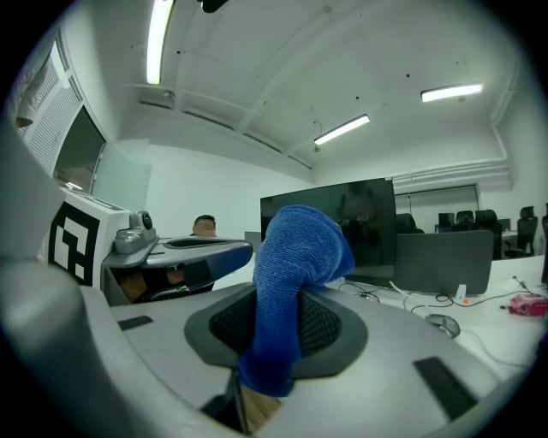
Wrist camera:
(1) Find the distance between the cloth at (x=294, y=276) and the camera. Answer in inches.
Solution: 3.4 inches
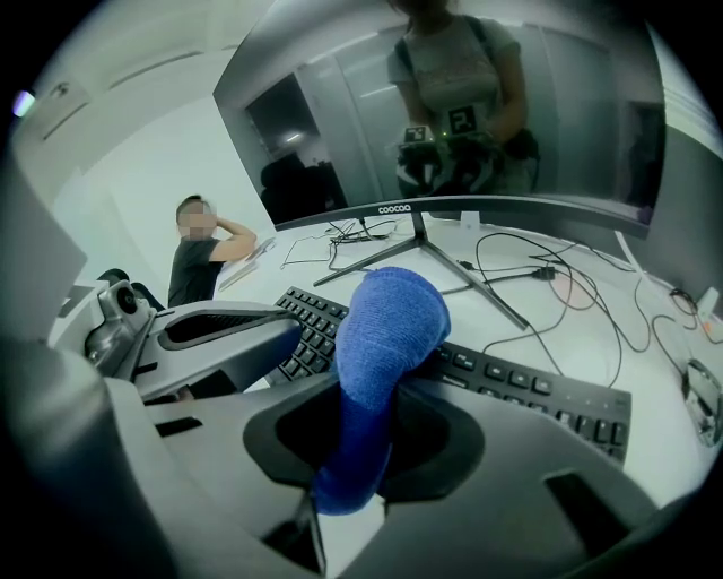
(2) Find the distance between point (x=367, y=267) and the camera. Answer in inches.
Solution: 12.1 inches
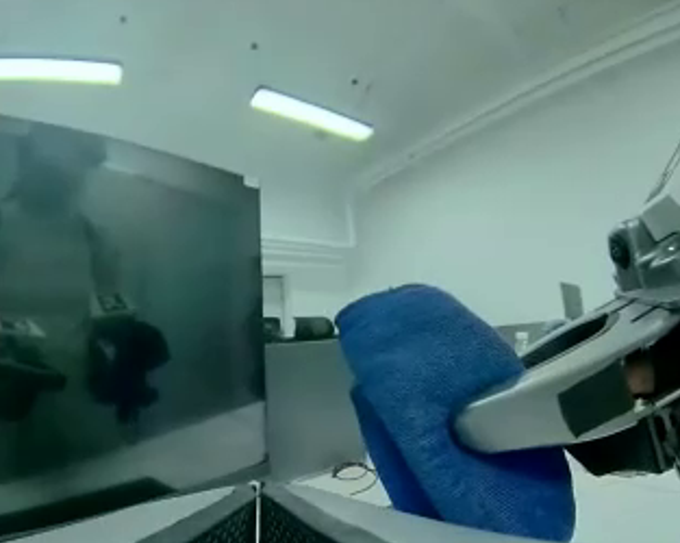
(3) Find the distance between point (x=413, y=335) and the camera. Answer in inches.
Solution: 6.5 inches
